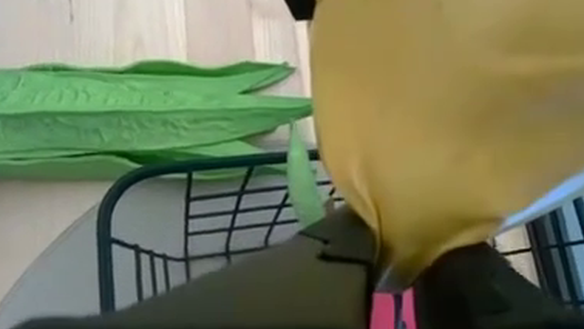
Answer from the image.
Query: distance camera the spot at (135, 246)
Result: Somewhere near 29.5 centimetres.
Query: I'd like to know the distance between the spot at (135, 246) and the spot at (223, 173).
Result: About 6.8 centimetres apart.
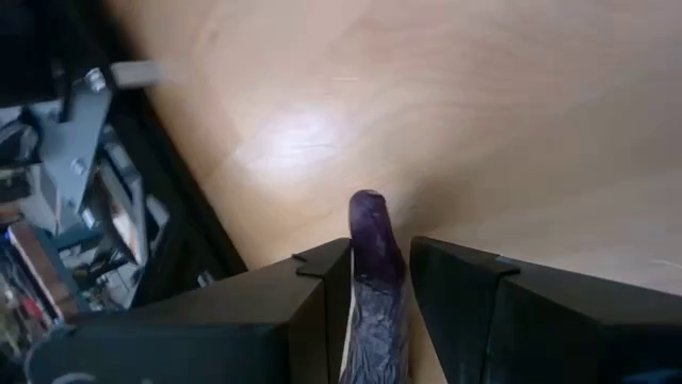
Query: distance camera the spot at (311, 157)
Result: Somewhere near 16.2 centimetres.
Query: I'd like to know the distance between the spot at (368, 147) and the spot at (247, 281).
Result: About 8.9 centimetres apart.
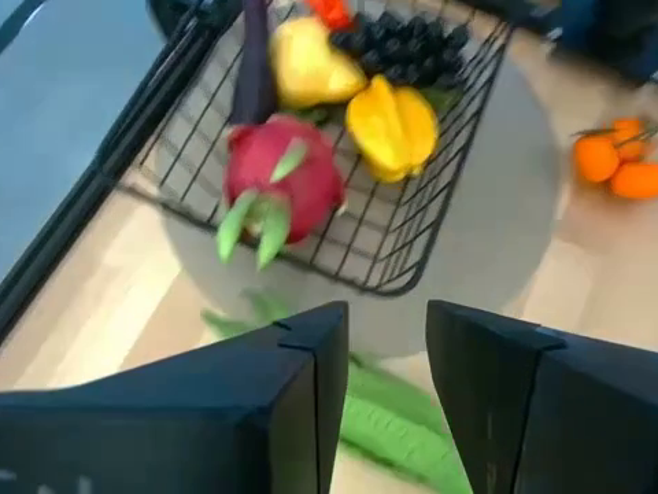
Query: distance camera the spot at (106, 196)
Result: Somewhere near 42.7 centimetres.
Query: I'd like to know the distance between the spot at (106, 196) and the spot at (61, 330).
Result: About 12.7 centimetres apart.
